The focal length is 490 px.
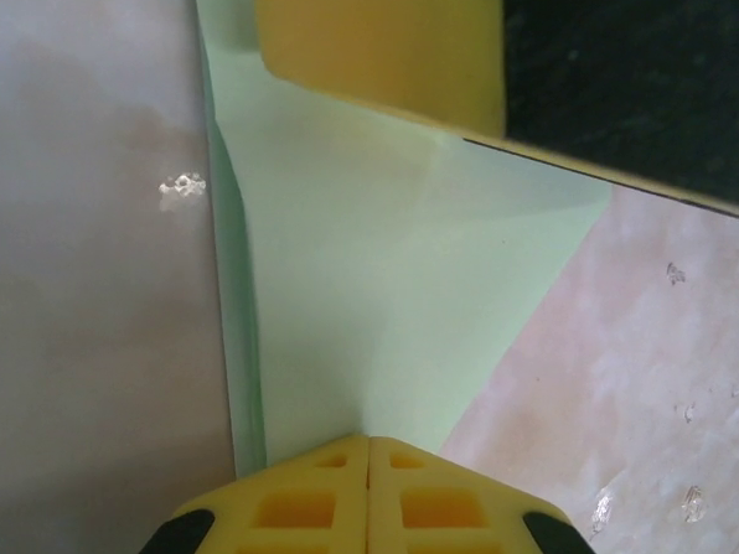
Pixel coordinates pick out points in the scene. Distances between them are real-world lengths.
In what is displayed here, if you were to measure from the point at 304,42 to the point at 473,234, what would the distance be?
57 mm

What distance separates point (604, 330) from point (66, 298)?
12.6 cm

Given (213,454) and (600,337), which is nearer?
(213,454)

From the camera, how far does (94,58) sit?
62 millimetres

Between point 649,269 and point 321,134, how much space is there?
11.0cm

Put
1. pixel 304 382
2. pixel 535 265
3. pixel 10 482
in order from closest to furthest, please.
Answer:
1. pixel 10 482
2. pixel 304 382
3. pixel 535 265

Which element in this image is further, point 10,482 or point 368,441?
point 368,441

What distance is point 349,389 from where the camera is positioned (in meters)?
0.091

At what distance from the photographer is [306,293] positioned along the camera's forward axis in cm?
8.3

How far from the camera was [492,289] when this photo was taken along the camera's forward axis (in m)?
0.107

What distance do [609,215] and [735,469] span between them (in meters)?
0.152

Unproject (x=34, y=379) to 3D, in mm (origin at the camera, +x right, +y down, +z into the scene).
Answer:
(-44, 14, 63)

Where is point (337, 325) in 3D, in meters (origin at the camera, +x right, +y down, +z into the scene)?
(-0.006, 0.009, 0.087)

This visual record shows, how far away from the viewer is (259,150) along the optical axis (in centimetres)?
7.5

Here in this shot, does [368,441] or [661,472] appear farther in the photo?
[661,472]

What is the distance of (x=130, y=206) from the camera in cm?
6.6

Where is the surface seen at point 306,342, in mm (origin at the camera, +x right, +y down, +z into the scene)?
(-11, 11, 85)

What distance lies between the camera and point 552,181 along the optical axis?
4.43 inches

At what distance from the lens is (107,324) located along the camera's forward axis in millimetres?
67

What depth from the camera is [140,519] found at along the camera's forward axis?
73mm

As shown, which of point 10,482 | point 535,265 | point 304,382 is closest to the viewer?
point 10,482

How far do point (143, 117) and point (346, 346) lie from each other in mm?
49
